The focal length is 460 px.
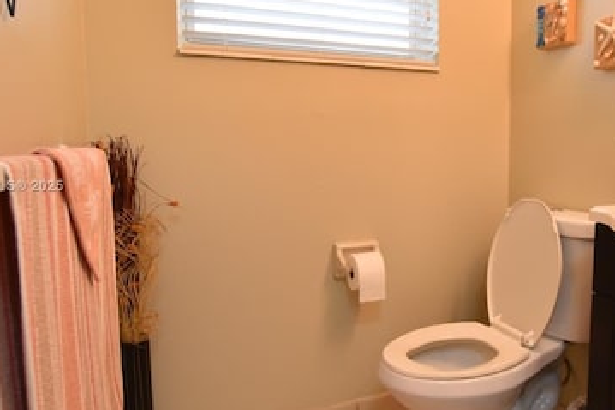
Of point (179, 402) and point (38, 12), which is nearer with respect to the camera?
point (38, 12)

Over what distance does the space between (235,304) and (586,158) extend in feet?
4.40

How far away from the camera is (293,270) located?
1.75 m

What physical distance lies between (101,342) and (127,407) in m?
0.77

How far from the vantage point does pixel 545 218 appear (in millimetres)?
1411

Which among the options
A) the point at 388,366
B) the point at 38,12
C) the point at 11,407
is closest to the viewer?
the point at 11,407

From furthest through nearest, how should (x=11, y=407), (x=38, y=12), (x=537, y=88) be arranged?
(x=537, y=88) → (x=38, y=12) → (x=11, y=407)

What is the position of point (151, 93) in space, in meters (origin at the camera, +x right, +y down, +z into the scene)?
(-0.48, -0.36, 1.59)

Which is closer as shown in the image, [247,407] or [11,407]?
[11,407]

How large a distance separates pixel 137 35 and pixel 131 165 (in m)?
0.41

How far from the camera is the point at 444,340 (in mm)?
1556

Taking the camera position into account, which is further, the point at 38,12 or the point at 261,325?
the point at 261,325

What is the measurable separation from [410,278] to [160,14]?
1290mm

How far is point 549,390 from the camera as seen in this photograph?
1.53 m

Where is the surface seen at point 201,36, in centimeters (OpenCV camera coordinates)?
(-33, -56, 161)

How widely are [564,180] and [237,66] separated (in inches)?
48.9

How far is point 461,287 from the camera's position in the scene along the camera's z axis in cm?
190

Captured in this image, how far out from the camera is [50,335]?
624 millimetres

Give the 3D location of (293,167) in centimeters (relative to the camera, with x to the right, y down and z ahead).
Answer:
(-3, -14, 170)

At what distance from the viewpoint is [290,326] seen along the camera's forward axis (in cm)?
177

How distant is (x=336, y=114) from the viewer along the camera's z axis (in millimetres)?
1711

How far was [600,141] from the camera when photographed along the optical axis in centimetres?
142

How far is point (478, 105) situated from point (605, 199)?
2.12 ft
